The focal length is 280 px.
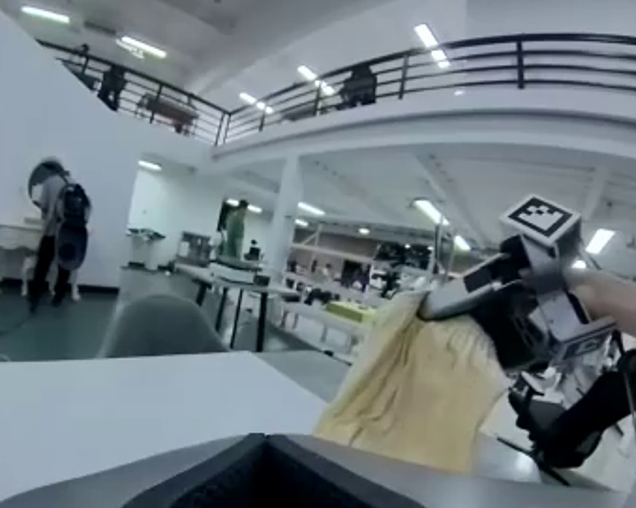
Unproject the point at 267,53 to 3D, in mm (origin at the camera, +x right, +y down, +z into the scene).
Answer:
(-857, -4092, 5193)

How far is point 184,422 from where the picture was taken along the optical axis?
325mm

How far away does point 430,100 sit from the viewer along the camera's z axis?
8.850ft

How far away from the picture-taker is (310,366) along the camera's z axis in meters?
0.689

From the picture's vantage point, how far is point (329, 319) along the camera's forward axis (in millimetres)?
3579

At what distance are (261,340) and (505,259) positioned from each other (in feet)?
6.294

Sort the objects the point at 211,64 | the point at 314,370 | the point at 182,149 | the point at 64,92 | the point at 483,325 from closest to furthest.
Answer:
the point at 483,325 → the point at 314,370 → the point at 64,92 → the point at 182,149 → the point at 211,64

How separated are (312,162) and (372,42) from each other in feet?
10.713

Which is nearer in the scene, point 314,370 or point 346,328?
point 314,370

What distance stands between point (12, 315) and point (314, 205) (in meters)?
5.429

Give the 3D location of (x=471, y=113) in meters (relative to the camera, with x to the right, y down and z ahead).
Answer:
(1.452, -1.319, 2.494)

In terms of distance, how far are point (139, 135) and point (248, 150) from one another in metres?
1.856

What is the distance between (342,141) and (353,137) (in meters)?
0.159

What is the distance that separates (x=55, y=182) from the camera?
7.484 feet

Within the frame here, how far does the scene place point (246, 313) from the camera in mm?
3962

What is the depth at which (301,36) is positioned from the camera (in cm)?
468.2

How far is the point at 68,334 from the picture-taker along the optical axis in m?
1.699

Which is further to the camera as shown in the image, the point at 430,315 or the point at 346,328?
the point at 346,328

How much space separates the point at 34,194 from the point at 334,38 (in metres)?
5.875

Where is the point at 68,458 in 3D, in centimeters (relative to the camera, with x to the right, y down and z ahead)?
(-26.1, 21.6, 18.1)

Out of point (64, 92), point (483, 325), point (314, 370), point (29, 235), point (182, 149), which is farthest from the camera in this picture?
point (182, 149)

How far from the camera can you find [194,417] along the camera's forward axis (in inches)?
13.60
